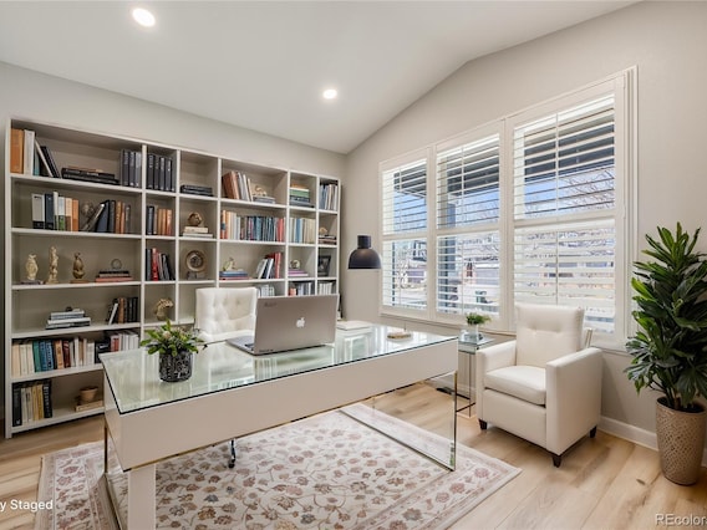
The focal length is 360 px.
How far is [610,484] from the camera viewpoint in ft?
6.67

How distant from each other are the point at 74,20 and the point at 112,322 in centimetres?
213

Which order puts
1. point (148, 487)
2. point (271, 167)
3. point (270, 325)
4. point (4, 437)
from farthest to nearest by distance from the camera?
point (271, 167) > point (4, 437) > point (270, 325) > point (148, 487)

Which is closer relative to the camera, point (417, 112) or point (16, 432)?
point (16, 432)

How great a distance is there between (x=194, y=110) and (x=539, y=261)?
10.8ft

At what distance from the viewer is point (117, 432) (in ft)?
3.74

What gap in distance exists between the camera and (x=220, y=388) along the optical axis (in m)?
1.28

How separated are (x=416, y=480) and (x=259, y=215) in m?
2.83

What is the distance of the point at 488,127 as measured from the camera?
10.5 ft

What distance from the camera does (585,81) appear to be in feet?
8.82

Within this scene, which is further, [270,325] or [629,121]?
[629,121]

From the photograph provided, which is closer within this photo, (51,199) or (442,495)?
(442,495)

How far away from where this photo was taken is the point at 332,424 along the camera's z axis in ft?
8.82

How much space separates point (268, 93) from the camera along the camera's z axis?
128 inches

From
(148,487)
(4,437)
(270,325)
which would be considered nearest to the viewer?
(148,487)

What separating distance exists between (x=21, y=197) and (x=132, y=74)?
1249 mm

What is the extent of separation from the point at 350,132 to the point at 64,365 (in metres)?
3.43

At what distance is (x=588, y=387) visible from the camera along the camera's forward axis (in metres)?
2.43

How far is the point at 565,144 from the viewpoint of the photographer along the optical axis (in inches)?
109

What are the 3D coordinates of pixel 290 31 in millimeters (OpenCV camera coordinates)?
(-465, -1711, 2636)

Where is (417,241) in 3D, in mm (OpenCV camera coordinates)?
(657, -238, 3787)

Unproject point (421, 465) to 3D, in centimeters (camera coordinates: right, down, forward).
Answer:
(40, 120, 218)

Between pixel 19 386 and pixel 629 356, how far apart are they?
419 cm
